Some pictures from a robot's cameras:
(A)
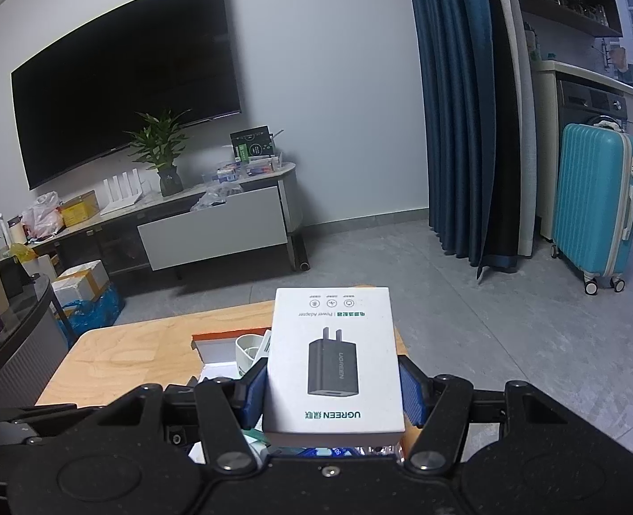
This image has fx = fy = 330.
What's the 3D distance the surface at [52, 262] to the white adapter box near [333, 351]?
1.72 m
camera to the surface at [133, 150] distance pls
1.44 m
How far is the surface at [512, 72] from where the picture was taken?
0.88 m
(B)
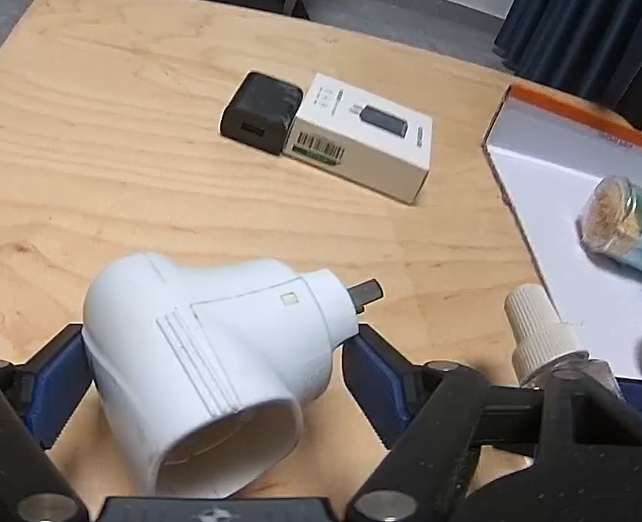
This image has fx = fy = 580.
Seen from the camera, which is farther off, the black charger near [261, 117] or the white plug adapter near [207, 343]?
the black charger
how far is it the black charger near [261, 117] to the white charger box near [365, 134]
0.05 m
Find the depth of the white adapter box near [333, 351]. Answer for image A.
0.13 m
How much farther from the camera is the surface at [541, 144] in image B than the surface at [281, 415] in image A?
0.27 m
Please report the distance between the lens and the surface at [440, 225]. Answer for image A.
1.50 m
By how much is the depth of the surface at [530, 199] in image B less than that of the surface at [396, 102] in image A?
1.13 m
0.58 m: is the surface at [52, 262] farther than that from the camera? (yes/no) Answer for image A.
yes
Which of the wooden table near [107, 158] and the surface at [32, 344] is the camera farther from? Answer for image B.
the wooden table near [107, 158]
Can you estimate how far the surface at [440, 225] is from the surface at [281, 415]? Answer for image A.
1.53 m
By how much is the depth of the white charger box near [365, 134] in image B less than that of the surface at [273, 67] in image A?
1.10 m
